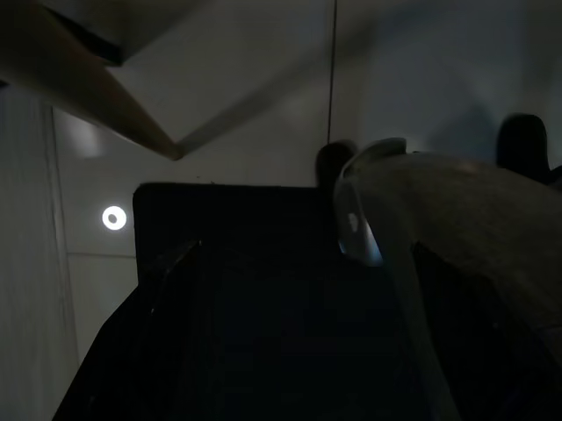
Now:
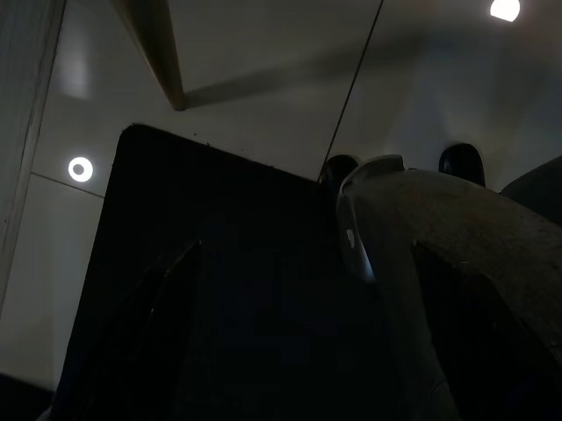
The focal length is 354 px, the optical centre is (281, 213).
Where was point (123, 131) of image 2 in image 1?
[133, 193]
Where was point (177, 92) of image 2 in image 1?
[168, 146]
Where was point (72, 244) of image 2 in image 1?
hidden
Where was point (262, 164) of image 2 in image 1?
[268, 186]
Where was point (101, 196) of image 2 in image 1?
[133, 257]
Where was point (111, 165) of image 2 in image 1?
[133, 226]
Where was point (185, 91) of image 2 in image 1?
[176, 141]
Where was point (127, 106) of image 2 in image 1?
[131, 170]
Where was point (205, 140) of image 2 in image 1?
[209, 179]
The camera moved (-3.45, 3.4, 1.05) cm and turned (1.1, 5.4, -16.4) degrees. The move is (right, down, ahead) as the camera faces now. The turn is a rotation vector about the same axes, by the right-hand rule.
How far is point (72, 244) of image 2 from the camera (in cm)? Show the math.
In image 1: hidden, so can't triangulate
Depth by eye ~ 63.0 cm
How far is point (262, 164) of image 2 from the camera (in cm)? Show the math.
In image 1: (268, 186)
Lens distortion: small
With the camera's turn undone = (268, 186) rotated by (-1.1, -5.4, 16.4) degrees = (242, 185)
Disparity in y = 185 - 164 = 21 px
Pixels from centre = 185 - 213 = -28 px
Depth = (focal length * move down - pixels from centre * move ahead) / disparity = (354 * 3.4 - (-28) * 1.05) / 21 = (1203.6 - (-29.4)) / 21 = 1233 / 21 = 58.7 cm
